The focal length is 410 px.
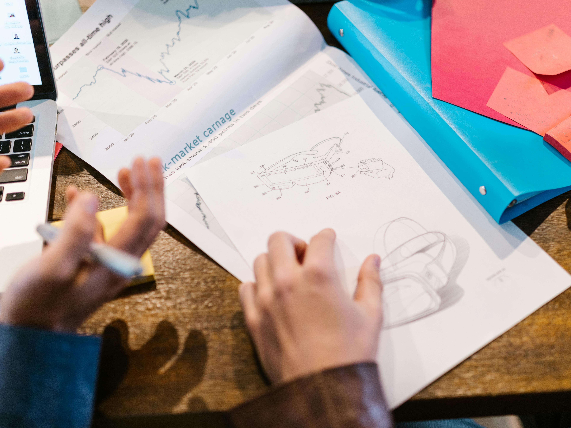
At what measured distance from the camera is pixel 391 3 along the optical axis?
664 mm

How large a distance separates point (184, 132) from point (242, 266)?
23 cm

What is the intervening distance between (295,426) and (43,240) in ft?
1.15

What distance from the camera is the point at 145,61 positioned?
65 cm

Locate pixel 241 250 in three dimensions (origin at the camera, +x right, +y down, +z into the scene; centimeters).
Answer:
(-5, 4, 49)

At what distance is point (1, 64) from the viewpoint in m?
0.48

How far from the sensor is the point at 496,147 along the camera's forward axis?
0.51 metres

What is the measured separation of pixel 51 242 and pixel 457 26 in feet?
2.05

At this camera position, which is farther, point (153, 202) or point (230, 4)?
point (230, 4)

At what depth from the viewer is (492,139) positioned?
1.69 ft

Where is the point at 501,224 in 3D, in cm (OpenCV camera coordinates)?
(26, 1, 49)

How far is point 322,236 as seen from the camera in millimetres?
452

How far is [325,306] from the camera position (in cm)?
38

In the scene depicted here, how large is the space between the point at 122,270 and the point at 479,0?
68cm

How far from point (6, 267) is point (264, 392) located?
0.32 m

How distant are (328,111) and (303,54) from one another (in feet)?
0.41

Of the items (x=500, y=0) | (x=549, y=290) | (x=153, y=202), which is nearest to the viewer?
(x=153, y=202)

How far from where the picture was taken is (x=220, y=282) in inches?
18.7

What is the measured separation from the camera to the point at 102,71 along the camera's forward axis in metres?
0.64

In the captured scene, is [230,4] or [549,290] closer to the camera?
[549,290]

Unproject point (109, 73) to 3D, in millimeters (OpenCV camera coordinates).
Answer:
(-266, -213, 639)

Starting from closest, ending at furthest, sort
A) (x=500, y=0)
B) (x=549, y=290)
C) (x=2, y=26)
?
(x=549, y=290) → (x=2, y=26) → (x=500, y=0)

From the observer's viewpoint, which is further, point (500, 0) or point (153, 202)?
point (500, 0)
